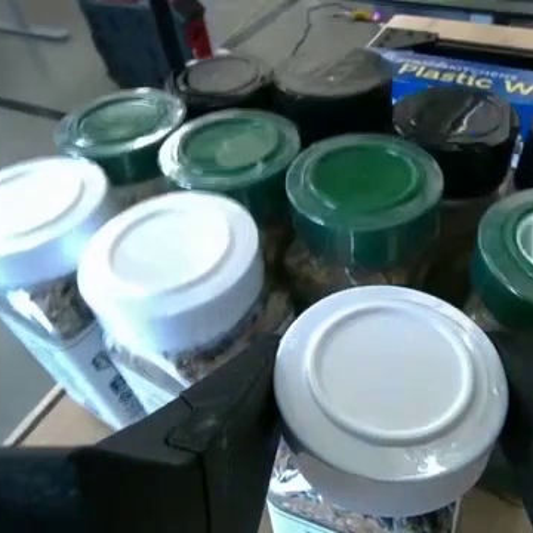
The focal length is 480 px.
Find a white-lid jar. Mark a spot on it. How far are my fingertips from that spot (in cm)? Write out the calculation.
Where the fingertips would meet: at (380, 354), depth ≈ 11.0 cm
White-lid jar: at (388, 387), depth ≈ 8.7 cm
Forward = object depth - fingertip depth = 8.7 - 11.0 = -2.3 cm
Right of the fingertips ≈ -0.1 cm
Down from the fingertips ≈ 0.2 cm
Straight-line distance = sqrt(forward^2 + right^2 + down^2) = sqrt((-2.3)^2 + (-0.1)^2 + 0.2^2) = 2.3 cm
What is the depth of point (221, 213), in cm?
12.6
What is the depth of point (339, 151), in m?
0.143
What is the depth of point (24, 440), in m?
0.205
